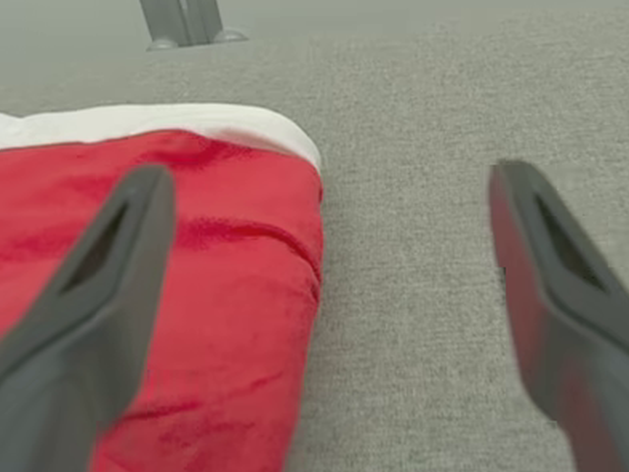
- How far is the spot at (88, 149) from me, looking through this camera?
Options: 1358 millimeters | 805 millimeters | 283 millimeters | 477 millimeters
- 283 millimeters
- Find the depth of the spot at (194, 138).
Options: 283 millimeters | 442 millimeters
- 283 millimeters
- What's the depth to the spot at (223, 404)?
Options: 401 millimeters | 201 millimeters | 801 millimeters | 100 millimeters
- 201 millimeters
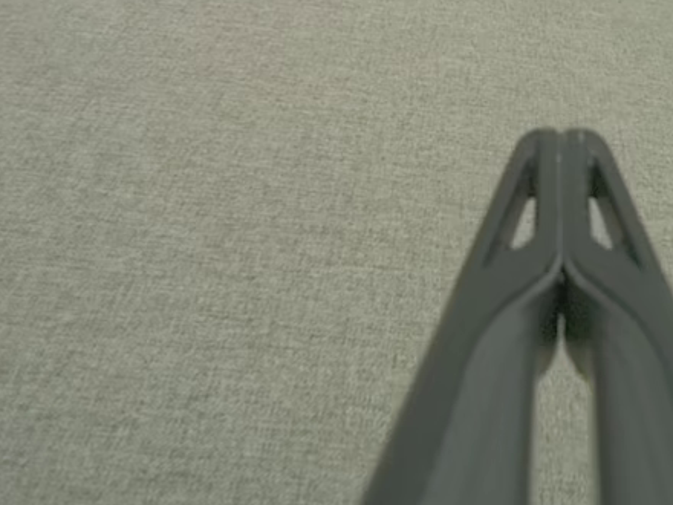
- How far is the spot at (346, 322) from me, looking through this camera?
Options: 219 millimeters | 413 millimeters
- 219 millimeters
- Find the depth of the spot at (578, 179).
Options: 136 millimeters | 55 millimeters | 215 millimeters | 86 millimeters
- 86 millimeters
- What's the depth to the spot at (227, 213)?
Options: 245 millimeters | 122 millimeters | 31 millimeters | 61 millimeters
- 245 millimeters
